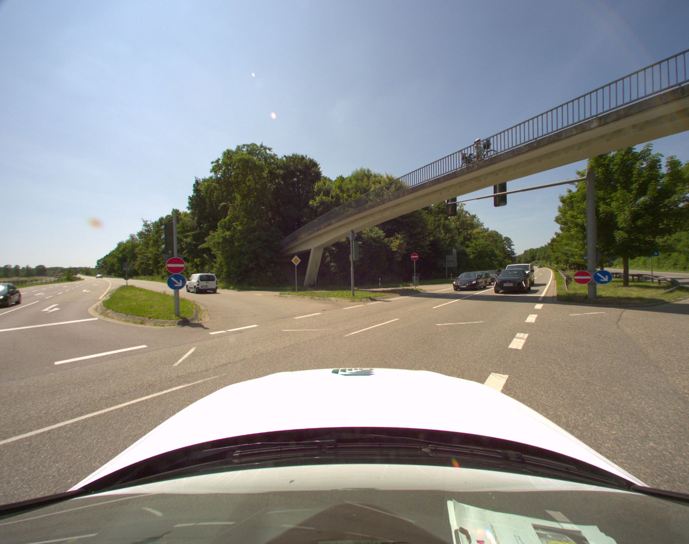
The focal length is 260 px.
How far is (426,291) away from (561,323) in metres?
13.6

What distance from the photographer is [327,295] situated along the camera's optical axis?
16540 mm

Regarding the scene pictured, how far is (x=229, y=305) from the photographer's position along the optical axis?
1406 centimetres

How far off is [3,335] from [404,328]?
12184mm

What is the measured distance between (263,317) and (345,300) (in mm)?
5974

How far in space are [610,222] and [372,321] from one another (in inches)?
765

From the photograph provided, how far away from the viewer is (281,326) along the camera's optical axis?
823cm

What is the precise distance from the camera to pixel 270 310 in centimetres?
1171

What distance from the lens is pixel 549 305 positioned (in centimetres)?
989

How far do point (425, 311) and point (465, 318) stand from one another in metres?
1.94

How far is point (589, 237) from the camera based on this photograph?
56.1 feet

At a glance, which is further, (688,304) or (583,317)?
(688,304)

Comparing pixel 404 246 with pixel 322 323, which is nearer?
pixel 322 323

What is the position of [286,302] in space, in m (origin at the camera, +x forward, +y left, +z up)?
(14.96, 3.67, -1.85)

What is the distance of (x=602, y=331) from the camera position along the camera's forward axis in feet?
19.0

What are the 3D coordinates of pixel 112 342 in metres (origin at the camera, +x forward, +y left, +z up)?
(6.58, 6.05, -1.81)

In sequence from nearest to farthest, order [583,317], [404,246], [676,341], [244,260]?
1. [676,341]
2. [583,317]
3. [244,260]
4. [404,246]

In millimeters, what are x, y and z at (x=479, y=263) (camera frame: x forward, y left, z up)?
(60747, -30712, 1603)

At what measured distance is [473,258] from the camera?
5952 centimetres

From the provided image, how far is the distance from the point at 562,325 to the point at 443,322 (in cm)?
286

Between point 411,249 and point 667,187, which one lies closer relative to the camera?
point 667,187

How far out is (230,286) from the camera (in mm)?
30186

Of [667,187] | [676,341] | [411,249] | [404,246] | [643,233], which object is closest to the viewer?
[676,341]
